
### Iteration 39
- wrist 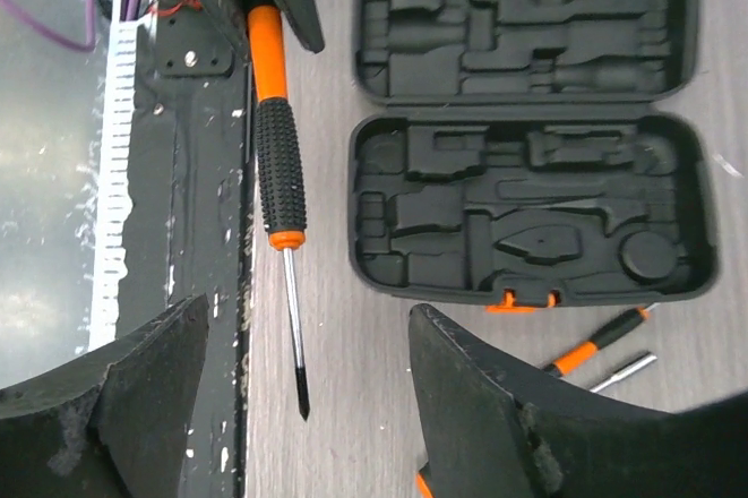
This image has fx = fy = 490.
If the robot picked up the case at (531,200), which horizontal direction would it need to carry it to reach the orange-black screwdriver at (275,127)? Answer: left
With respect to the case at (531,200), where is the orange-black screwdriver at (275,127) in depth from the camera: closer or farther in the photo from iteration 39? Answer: closer

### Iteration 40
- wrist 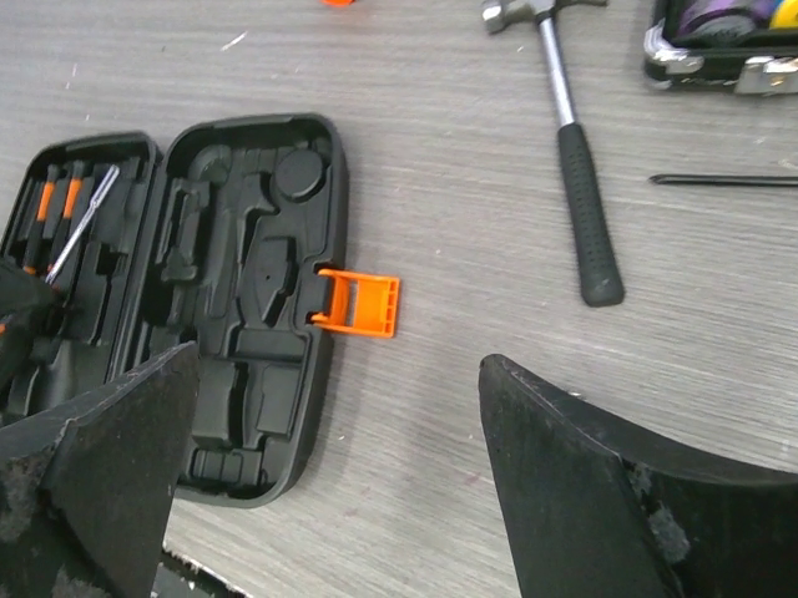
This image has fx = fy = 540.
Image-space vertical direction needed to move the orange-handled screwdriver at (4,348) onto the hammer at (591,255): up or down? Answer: up
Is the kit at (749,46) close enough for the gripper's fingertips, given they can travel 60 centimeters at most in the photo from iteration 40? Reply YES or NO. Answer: YES
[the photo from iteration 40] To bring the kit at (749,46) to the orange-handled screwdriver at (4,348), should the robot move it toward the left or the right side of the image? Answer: left
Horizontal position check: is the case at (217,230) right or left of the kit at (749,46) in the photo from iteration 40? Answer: left
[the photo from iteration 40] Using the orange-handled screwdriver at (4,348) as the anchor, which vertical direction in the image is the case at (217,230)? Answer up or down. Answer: up
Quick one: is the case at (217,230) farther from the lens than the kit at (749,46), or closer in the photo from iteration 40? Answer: farther
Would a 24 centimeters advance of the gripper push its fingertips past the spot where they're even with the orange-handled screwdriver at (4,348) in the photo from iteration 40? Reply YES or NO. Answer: YES
